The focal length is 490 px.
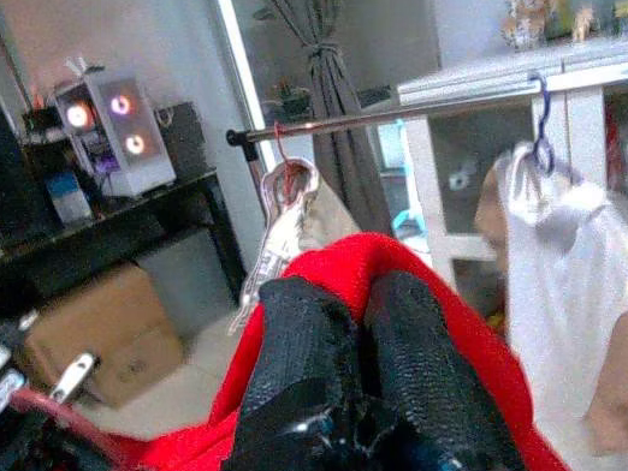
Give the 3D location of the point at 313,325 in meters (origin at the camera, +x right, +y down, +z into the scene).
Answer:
(0.000, 0.013, 0.070)

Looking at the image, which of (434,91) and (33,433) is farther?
(434,91)

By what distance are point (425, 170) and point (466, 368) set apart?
3.465 feet

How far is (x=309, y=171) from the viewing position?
2.582ft

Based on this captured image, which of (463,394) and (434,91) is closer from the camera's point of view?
(463,394)

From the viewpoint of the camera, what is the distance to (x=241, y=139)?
2.717 ft

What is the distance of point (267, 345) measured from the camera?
70 mm

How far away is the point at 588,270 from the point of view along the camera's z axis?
465 mm

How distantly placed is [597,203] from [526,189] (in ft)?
0.381

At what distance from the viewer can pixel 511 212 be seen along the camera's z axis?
1.818 ft

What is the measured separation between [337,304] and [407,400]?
0.020m

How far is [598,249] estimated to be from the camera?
1.448 ft

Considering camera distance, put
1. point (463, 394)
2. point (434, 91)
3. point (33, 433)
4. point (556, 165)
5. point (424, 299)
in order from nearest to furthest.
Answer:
1. point (463, 394)
2. point (424, 299)
3. point (33, 433)
4. point (556, 165)
5. point (434, 91)

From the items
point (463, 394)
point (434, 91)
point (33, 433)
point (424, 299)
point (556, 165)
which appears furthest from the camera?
point (434, 91)

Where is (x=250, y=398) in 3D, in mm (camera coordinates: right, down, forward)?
(-9, 22, 64)

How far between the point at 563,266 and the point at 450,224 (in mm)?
618

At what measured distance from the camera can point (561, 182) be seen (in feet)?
1.786

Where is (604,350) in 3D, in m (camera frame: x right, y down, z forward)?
(0.272, 0.108, 0.445)

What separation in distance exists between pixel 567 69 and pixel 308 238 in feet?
1.857

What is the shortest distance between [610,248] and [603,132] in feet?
1.752

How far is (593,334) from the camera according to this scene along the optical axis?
47.9 centimetres

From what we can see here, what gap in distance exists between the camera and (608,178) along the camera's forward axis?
0.890 metres

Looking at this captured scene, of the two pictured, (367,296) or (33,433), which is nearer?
(367,296)
